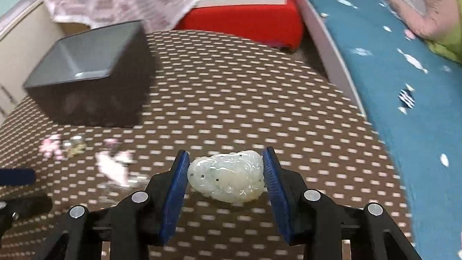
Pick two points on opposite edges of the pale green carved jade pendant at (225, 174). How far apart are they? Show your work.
Real size ≈ 2.9 cm
Endpoints: (223, 153), (229, 203)
Apparent size = √((229 - 223)² + (203 - 153)²) = 50 px
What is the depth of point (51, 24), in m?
0.74
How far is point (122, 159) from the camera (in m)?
0.17
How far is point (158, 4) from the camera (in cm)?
91.1
